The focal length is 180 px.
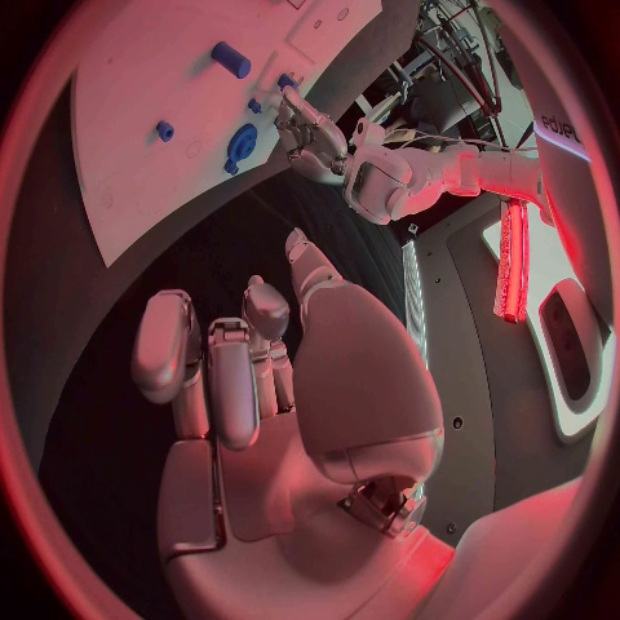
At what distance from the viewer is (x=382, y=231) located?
2285 millimetres

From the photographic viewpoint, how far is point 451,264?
1670 mm

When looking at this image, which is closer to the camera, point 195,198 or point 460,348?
point 195,198

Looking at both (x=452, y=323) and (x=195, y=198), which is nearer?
(x=195, y=198)

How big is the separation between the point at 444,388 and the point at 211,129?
1696 millimetres

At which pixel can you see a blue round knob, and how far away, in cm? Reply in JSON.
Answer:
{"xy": [243, 141], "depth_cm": 21.9}

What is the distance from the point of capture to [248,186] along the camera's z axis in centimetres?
42.5

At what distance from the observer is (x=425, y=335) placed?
148.3 cm

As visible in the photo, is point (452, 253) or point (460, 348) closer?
point (460, 348)

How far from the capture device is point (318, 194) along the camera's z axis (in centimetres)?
134.7

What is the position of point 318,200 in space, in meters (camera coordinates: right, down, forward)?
(0.107, -0.715, 1.313)

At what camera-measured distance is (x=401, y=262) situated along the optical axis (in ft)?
7.82

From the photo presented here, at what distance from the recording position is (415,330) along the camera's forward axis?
1.62 metres

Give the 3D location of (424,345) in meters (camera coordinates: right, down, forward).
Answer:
(1.151, 0.276, 1.434)

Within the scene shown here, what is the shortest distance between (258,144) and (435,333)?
182.0cm

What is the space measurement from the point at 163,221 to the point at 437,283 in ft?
7.70

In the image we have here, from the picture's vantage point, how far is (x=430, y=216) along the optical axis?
2.29 meters

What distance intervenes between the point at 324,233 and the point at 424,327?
4.201 ft
